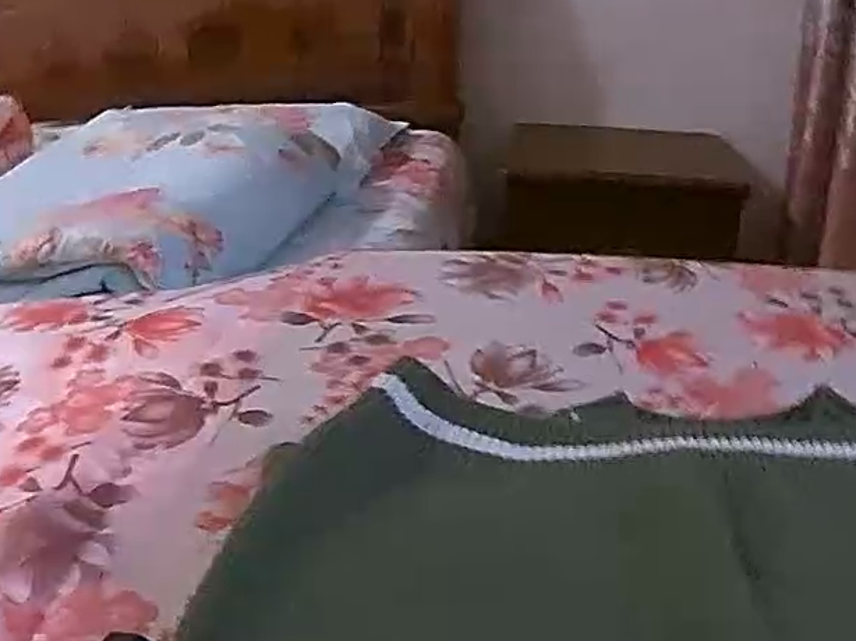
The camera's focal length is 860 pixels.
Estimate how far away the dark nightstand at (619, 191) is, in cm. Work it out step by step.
Real size ≈ 45.4 cm
Edge pixels: (505, 185), (746, 198)
Size in pixels = sqrt((746 - 505)^2 + (198 - 185)^2) = 241 px
Depth = focal length * real size / size in pixels = 860 * 45.4 / 241 = 162.0 cm
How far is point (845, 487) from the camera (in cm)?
32.9
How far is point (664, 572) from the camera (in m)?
0.29
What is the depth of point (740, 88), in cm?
175.9
